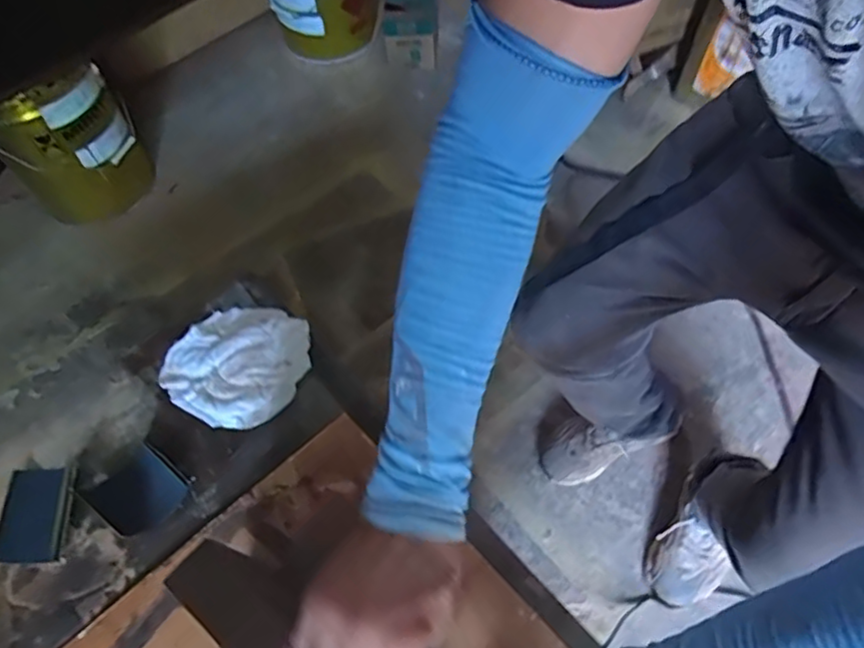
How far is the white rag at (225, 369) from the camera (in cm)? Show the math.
Edges: (160, 369), (309, 369)
Actual size ≈ 19.0 cm
Size in pixels = 309 − 160 = 149 px
Focal length ≈ 580 px
Depth = focal length × actual size / size in pixels = 580 × 19.0 / 149 = 74.0 cm
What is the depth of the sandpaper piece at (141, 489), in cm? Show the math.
Edges: (168, 461), (106, 523)
Actual size ≈ 10.0 cm
Size in pixels = √((168 − 106)² + (523 − 461)²) = 88 px
Depth = focal length × actual size / size in pixels = 580 × 10.0 / 88 = 65.9 cm
